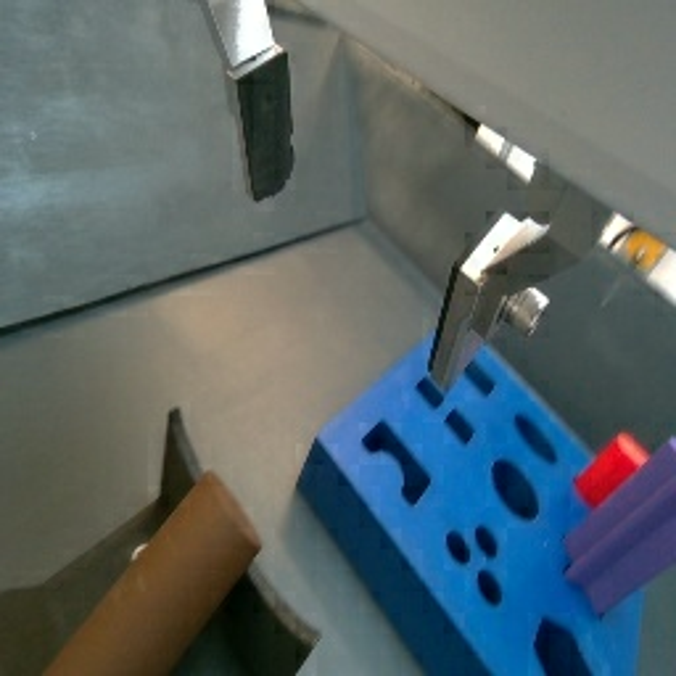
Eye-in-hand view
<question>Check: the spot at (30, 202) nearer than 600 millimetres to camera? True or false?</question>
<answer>true</answer>
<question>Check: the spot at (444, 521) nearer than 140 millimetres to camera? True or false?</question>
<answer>false</answer>
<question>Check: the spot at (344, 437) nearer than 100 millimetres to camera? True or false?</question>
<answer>false</answer>
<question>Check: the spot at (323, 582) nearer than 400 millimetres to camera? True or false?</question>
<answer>true</answer>
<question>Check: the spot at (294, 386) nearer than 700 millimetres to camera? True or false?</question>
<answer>true</answer>
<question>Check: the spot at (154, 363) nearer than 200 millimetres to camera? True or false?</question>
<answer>false</answer>
